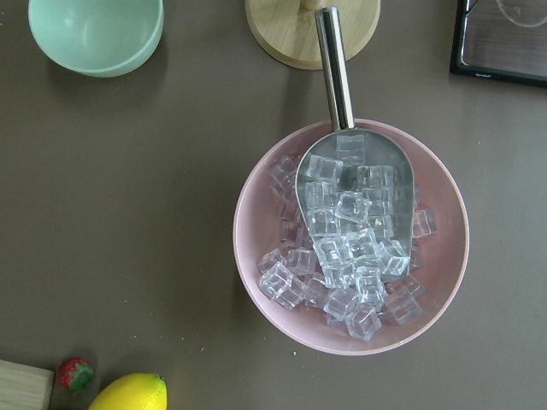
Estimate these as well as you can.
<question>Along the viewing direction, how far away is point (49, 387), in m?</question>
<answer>0.411 m.</answer>
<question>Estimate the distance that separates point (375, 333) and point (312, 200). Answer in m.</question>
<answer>About 0.130 m apart.</answer>
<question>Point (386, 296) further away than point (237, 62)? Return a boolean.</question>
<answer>False</answer>
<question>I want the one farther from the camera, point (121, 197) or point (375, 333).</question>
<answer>Point (121, 197) is the farther one.</answer>
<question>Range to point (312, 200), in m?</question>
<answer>0.344 m or so.</answer>
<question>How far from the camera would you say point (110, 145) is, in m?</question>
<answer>0.439 m from the camera.</answer>
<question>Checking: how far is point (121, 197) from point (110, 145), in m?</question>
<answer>Somewhere around 0.060 m.</answer>
